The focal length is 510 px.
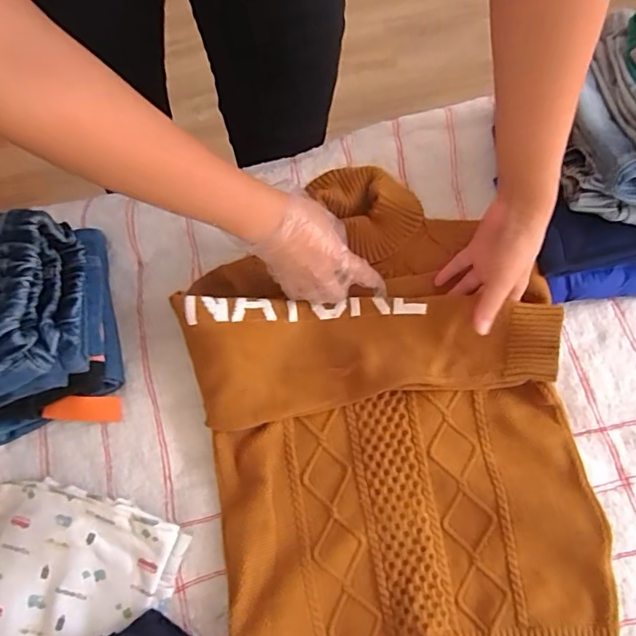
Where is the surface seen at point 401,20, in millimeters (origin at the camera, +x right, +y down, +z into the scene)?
(228, -771, 1431)

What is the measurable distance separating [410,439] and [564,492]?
15.5cm

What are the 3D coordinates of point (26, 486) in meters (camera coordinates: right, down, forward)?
(-0.292, 0.174, 0.530)

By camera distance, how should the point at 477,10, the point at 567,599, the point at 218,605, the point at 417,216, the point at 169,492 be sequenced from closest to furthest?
the point at 567,599
the point at 218,605
the point at 169,492
the point at 417,216
the point at 477,10

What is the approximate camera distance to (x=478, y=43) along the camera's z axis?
4.367 ft

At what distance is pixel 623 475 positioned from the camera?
47.2 cm

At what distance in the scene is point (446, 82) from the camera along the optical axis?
139.7 centimetres

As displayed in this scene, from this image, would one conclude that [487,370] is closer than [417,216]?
Yes

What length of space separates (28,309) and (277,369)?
0.223 m

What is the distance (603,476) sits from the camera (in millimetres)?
476

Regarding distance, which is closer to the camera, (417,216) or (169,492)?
(169,492)

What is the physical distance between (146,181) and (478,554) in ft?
1.388

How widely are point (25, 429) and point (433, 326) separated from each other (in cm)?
45.6

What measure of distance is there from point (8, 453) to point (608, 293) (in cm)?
66.0

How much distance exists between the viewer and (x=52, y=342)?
46.5 cm

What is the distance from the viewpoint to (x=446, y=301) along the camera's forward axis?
537 mm

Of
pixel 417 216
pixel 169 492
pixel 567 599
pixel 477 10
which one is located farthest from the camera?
pixel 477 10

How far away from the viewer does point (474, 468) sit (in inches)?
19.01

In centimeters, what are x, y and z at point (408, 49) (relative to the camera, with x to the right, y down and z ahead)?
(24.9, -70.0, 143.4)

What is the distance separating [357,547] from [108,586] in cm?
24.2

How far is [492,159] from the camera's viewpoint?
612 mm

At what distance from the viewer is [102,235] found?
629 millimetres
